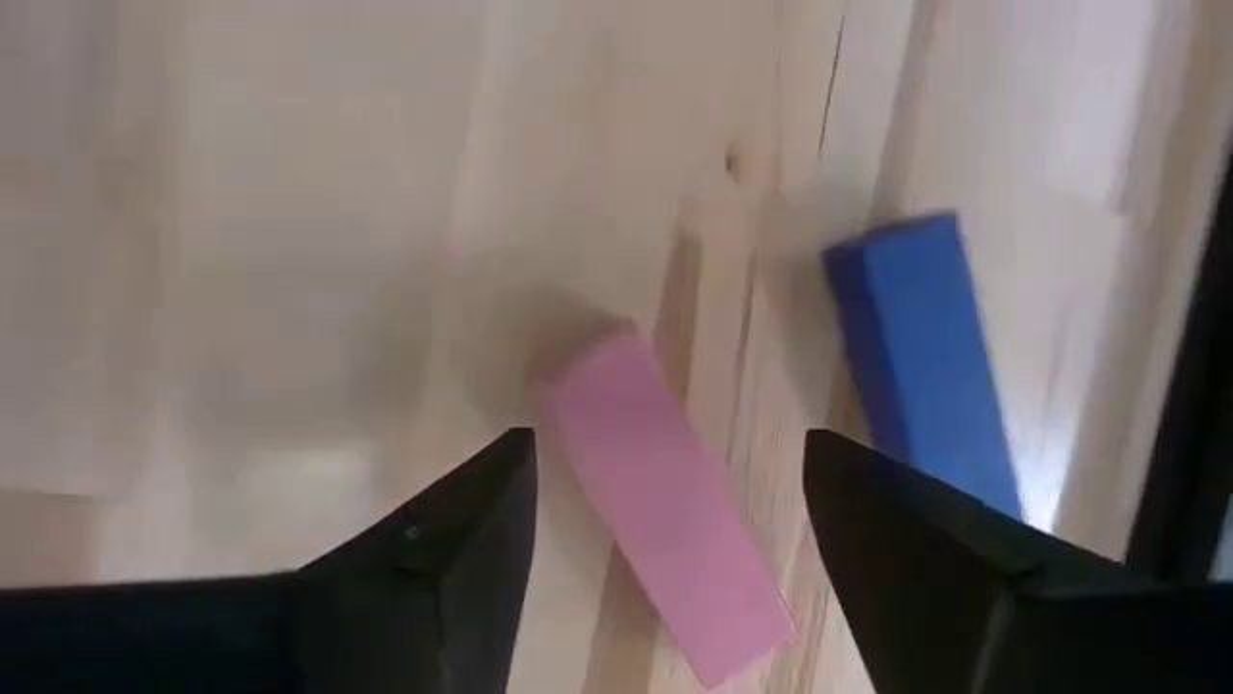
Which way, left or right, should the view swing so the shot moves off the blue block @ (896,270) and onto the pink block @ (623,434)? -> left
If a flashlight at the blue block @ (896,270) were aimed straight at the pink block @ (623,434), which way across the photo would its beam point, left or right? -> left
